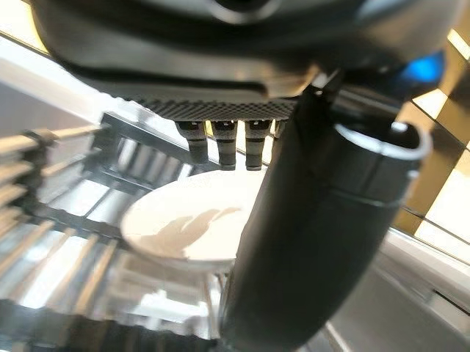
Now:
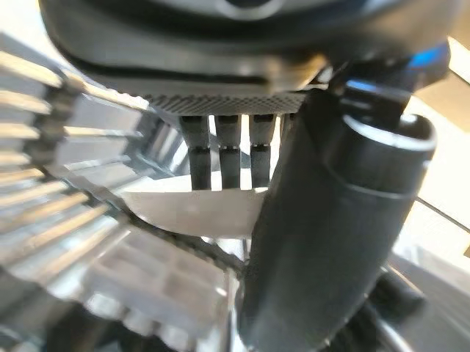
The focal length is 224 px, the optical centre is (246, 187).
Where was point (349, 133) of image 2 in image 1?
on the gripper
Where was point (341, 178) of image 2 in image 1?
on the gripper
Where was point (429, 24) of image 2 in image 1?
on the gripper
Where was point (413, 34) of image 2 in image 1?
on the gripper
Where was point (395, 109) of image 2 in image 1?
on the gripper
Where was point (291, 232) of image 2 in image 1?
on the gripper
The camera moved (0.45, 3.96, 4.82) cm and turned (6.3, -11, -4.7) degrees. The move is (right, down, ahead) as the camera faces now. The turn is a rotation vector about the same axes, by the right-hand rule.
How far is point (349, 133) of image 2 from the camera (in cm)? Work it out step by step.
In image 1: it moves with the camera, so can't triangulate
Estimated depth ≈ 4.7 cm
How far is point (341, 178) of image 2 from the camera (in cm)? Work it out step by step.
In image 1: it moves with the camera, so can't triangulate
Estimated depth ≈ 5.0 cm
